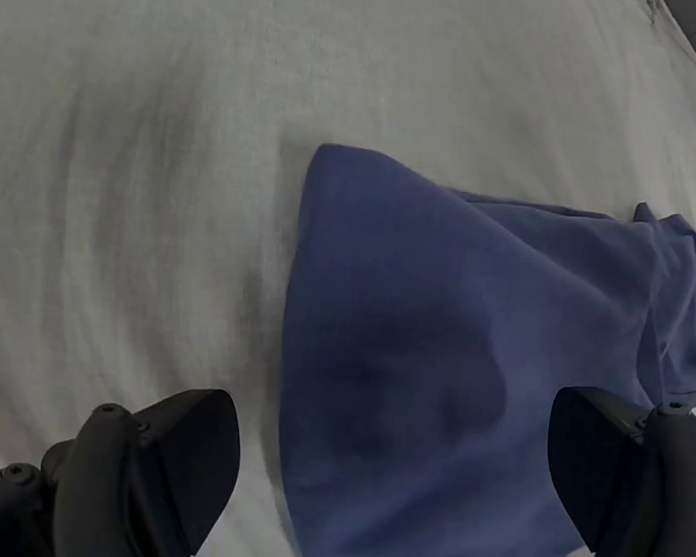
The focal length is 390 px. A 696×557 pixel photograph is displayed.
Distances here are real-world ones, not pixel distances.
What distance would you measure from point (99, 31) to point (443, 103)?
0.505ft

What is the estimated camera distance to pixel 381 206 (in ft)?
0.433

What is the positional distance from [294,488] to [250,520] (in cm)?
1.7

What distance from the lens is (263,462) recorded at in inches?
4.30

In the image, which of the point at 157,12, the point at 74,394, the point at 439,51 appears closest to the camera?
the point at 74,394

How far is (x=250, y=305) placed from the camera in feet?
0.378

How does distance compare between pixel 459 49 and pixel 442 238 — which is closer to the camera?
pixel 442 238

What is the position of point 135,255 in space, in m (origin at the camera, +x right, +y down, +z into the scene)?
(-0.061, -0.004, 0.102)

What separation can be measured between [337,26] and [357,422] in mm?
160

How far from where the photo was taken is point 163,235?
106mm

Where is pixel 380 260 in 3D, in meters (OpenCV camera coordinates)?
(0.011, -0.006, 0.131)

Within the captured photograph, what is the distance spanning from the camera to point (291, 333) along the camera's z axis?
0.393 ft

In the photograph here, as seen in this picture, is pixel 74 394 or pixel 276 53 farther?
pixel 276 53

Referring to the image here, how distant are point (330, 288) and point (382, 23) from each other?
13.3 centimetres

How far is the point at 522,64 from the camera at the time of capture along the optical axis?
21.6 centimetres

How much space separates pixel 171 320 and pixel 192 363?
0.044 ft

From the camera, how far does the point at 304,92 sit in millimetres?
135

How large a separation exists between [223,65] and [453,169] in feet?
0.352

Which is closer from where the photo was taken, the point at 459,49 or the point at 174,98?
the point at 174,98

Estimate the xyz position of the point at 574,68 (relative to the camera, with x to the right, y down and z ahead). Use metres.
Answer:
(0.193, -0.177, 0.259)

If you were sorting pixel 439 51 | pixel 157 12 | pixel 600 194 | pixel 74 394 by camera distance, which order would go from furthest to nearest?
pixel 600 194 > pixel 439 51 > pixel 157 12 > pixel 74 394

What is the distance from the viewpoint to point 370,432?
4.81 inches

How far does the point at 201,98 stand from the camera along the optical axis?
117 millimetres
